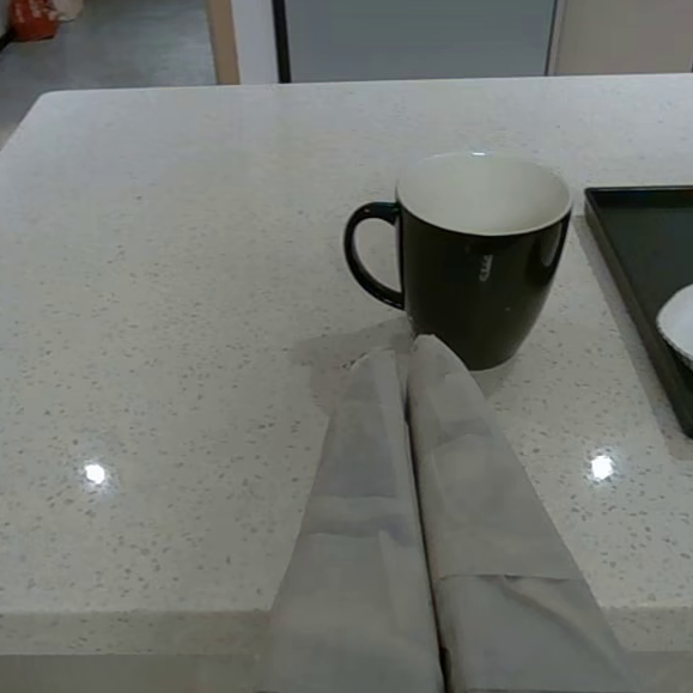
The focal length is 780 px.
<question>What does the mug measure across?
1) 0.039 m
2) 0.154 m
3) 0.097 m
4) 0.061 m</question>
<answer>3)</answer>
<question>Say the depth of the mug.
1) 1.423 m
2) 0.200 m
3) 0.385 m
4) 0.740 m</question>
<answer>3)</answer>
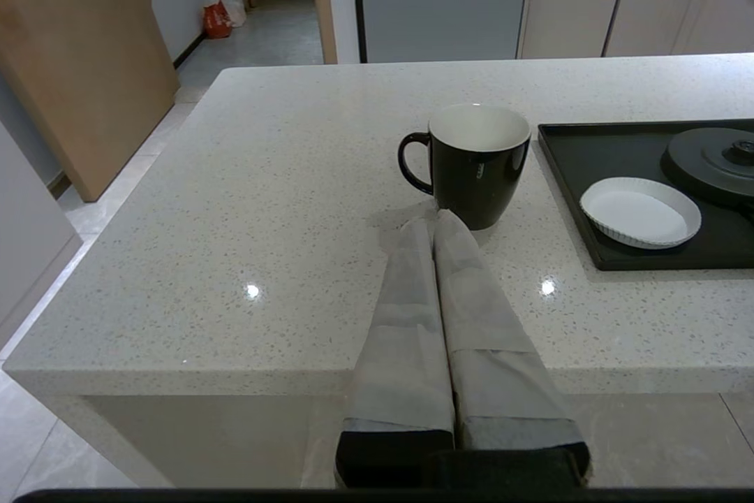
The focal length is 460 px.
<question>Say the depth of the mug.
1) 0.797 m
2) 0.387 m</question>
<answer>2)</answer>
